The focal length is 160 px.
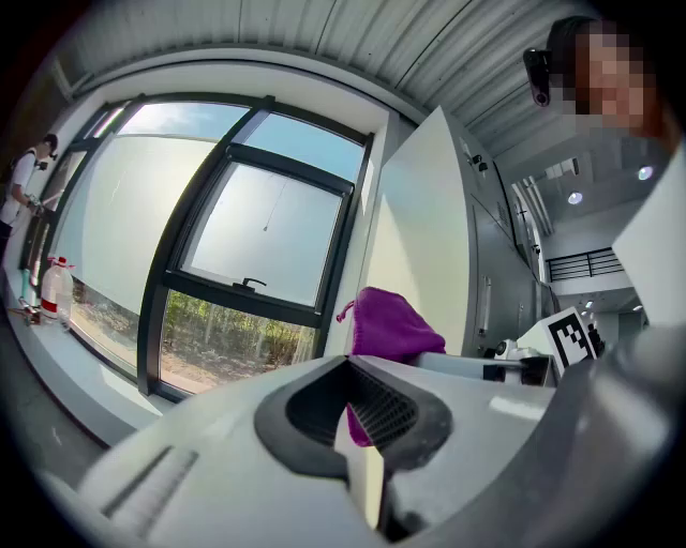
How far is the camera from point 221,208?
0.758 m

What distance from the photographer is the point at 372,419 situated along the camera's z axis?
0.252 feet

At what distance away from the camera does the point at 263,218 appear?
83.8 cm

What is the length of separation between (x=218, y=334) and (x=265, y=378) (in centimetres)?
100.7

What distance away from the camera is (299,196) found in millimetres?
920

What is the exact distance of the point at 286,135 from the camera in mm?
942

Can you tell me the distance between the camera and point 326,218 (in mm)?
965

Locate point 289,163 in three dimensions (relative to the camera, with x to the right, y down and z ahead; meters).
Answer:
(-0.330, -0.696, 0.865)

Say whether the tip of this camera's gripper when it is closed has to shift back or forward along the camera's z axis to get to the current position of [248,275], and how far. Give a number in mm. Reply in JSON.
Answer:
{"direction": "forward", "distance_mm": 676}

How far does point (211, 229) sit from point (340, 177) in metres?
0.842

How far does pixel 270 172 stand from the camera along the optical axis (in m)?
0.870

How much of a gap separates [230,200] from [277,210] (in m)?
0.285

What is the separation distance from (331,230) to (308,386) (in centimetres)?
95.7

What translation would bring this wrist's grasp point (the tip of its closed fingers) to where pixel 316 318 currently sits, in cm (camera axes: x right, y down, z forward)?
(-15.0, 18.8, 74.4)

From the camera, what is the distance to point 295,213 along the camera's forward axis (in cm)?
90.4

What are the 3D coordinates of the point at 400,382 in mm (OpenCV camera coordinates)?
(28, 54, 68)

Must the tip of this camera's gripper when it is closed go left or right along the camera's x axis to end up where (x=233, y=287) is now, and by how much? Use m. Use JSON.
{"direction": "left", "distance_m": 0.568}

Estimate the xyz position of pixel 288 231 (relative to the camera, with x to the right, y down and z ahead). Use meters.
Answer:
(-0.309, -0.244, 0.882)

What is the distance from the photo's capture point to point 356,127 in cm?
104.1

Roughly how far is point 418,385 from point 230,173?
48.11 inches

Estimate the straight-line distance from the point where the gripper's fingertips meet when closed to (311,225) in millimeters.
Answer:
911

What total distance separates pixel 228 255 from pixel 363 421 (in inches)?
37.07
